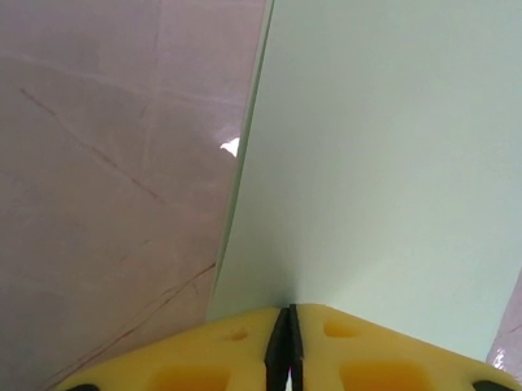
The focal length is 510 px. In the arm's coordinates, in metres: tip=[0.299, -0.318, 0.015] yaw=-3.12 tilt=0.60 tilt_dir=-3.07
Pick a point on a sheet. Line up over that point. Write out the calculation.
Sheet: at (440, 83)
Where the gripper would land: (281, 329)
Offset right in the image ≈ 0.034 m
Offset up in the image ≈ 0.040 m
Image right, in the arm's axes = (cos(yaw), sin(yaw)) = (cos(-3.12), sin(-3.12)) = (-1.000, -0.022)
Image up, in the arm's axes = (-sin(yaw), cos(yaw)) = (0.022, -1.000)
Move = offset right × image right + offset up × image up = 0.034 × (-1.000, -0.022) + 0.040 × (0.022, -1.000) = (-0.033, -0.041) m
Target = tip + move = (0.299, -0.318) + (-0.033, -0.041) = (0.266, -0.359) m
Distance to move = √((-0.033)² + (-0.041)²) = 0.053 m
Lined up already (within 0.02 m)? 0.053 ≥ 0.02, so no
